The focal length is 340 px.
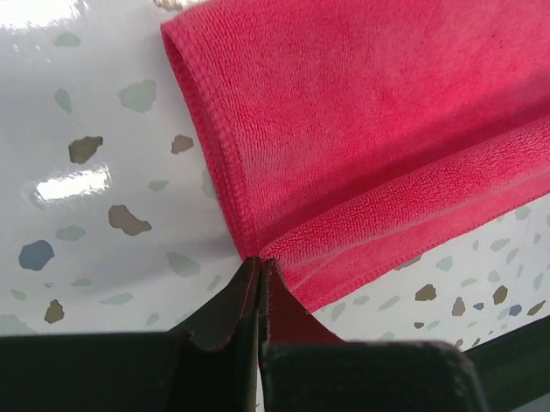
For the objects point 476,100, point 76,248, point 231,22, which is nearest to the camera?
point 231,22

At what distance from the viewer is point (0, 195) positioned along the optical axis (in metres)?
0.14

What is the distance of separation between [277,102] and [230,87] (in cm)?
2.1

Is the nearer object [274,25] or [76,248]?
[274,25]

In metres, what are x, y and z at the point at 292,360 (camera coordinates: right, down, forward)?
(0.002, 0.015, 0.032)

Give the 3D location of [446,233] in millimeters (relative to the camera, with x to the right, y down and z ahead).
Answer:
(106, 17, 208)

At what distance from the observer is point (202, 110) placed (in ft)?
0.45

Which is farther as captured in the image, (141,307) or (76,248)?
(141,307)

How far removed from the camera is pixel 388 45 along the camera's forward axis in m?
0.15

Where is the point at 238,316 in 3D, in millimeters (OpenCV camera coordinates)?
(-9, 27, 84)

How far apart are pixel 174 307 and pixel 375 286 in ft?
0.41

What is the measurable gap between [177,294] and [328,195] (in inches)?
3.66

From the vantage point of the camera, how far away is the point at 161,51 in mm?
133

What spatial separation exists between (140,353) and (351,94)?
14.2cm

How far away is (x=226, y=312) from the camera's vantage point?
86 millimetres

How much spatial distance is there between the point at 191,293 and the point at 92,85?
0.355 ft

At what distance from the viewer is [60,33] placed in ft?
0.40

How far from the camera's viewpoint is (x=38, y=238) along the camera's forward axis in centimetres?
14.7

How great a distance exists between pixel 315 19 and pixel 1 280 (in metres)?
0.17

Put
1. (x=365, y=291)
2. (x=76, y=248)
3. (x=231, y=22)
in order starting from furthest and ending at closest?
(x=365, y=291), (x=76, y=248), (x=231, y=22)

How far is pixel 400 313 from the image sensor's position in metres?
0.24

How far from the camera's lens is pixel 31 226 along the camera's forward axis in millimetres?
144

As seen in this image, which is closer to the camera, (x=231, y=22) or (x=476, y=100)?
(x=231, y=22)
